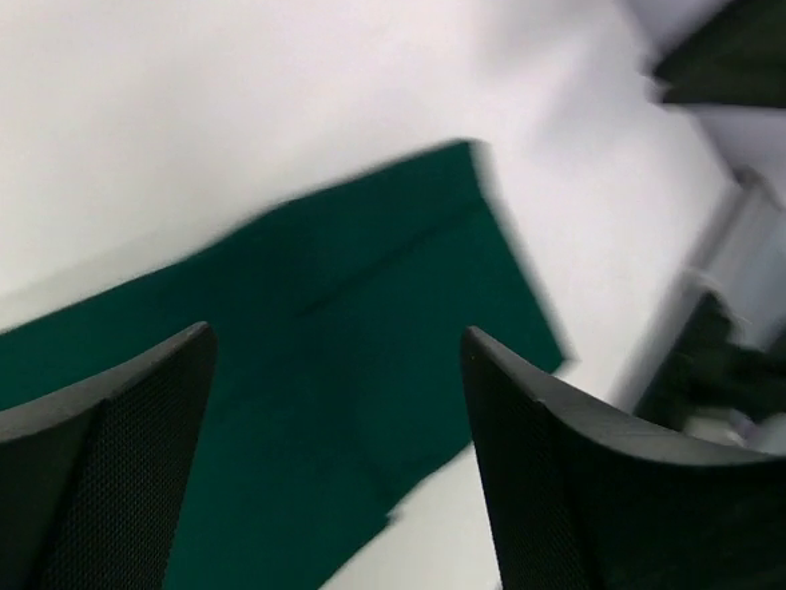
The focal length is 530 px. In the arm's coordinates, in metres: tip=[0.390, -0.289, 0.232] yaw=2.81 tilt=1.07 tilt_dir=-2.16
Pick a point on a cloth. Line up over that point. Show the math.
Cloth: pixel (338, 301)
Spot straight below the gripper: (210, 338)
Gap right in the picture ~ 0.091 m
Gap up in the picture ~ 0.028 m
Picture right, in the arm's axes = (cos(yaw), sin(yaw)) = (cos(2.81), sin(2.81)) = (-0.946, 0.326)
Picture up, in the arm's axes = (-sin(yaw), cos(yaw)) = (-0.326, -0.946)
Move = gap right * picture right + gap up * picture up = 0.091 * (-0.946, 0.326) + 0.028 * (-0.326, -0.946) = (-0.095, 0.003) m
New position = tip + move = (0.390, -0.289) + (-0.095, 0.003) = (0.295, -0.286) m
Length of the move = sqrt((-0.095)**2 + 0.003**2) = 0.095 m
Lined up before the move (within 0.02 m)? 0.095 >= 0.02, so no
